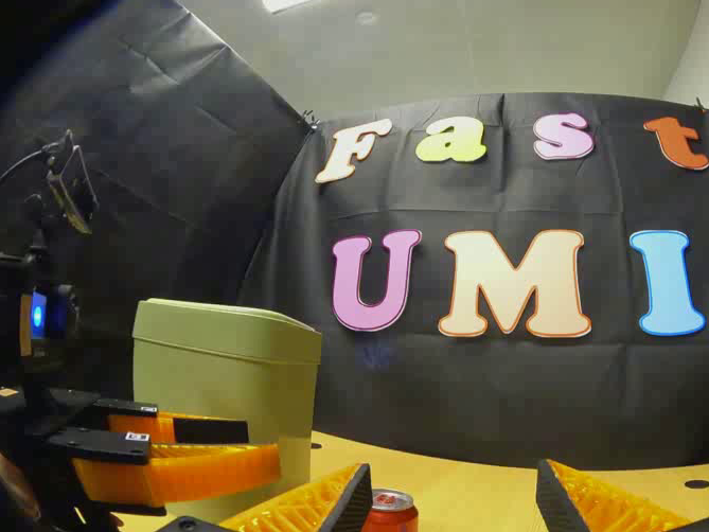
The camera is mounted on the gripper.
Q: Estimate the camera's range to the spot at pixel (389, 261).
A: 102.4 centimeters
B: 211.4 centimeters
C: 24.0 centimeters
D: 49.6 centimeters
A: A: 102.4 centimeters
Q: Give the depth of the spot at pixel (702, 462) relative to the camera.
A: 14.1 centimeters
B: 30.8 centimeters
A: B: 30.8 centimeters
Q: Which has the larger depth value, the spot at pixel (696, 179) or the spot at pixel (406, 76)?
A: the spot at pixel (406, 76)
B: the spot at pixel (696, 179)
A: A: the spot at pixel (406, 76)
Q: What distance separates the spot at pixel (464, 103) from the camera?
A: 123.9 centimeters
B: 434.9 centimeters
C: 66.1 centimeters
D: 232.1 centimeters
A: A: 123.9 centimeters
